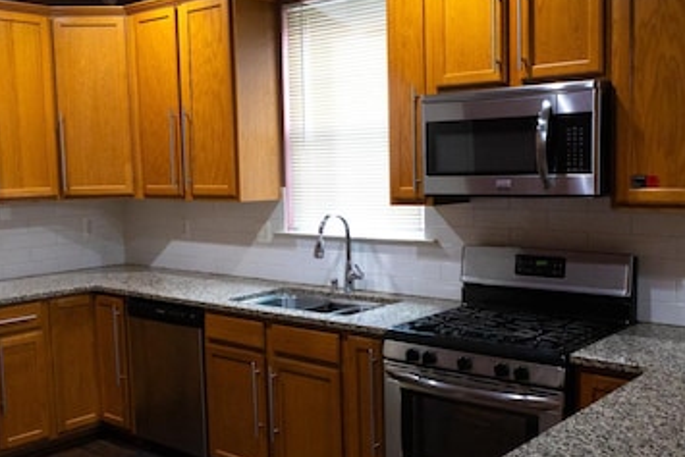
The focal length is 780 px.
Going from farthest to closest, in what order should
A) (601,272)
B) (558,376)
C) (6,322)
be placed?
(6,322), (601,272), (558,376)

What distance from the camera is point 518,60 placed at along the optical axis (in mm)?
2828

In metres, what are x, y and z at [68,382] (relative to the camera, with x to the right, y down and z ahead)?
(-1.47, 0.83, 4.15)

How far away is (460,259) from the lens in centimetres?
344

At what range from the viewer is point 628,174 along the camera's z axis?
2.63m

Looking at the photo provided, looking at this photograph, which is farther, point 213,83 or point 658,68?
point 213,83

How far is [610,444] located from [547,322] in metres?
1.26

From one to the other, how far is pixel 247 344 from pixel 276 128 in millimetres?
1236

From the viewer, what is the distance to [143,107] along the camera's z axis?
4328 millimetres

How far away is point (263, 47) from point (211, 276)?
1.34 m

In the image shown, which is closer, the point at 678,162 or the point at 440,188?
the point at 678,162

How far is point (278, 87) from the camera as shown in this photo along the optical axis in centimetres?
413

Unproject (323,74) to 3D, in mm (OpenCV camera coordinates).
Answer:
(-97, -785, 3969)

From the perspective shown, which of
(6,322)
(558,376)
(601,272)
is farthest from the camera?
(6,322)

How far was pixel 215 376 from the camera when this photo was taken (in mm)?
3673

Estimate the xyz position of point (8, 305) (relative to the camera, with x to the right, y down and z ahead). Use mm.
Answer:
(-1662, 386, 3874)

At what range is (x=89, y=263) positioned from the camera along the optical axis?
4.96m

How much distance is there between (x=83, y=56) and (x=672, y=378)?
3484 mm

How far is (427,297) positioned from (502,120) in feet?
3.45

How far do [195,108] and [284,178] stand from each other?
1.92 ft

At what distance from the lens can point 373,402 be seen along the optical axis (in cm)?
304

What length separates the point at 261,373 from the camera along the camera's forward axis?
3.46 m
